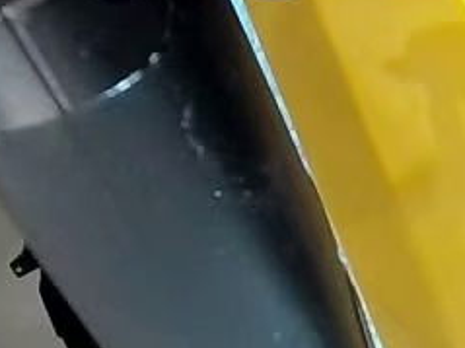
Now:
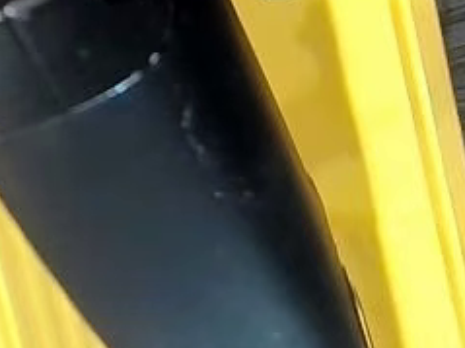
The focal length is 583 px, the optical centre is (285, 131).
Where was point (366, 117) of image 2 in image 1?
out of view
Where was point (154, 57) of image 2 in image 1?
on the gripper
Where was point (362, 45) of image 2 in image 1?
out of view
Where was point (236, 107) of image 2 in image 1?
on the gripper
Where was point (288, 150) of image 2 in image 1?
on the gripper
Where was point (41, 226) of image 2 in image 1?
on the gripper
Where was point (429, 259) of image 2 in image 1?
out of view
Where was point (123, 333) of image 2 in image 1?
on the gripper
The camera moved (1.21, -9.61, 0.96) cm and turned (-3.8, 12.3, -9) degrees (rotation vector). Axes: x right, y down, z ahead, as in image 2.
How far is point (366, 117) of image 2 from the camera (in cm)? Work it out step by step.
In image 1: out of view, so can't triangulate
Depth by eye ≈ 61.2 cm
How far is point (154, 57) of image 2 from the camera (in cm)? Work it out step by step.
In image 1: it moves with the camera, so can't triangulate
Depth by eye ≈ 5.6 cm
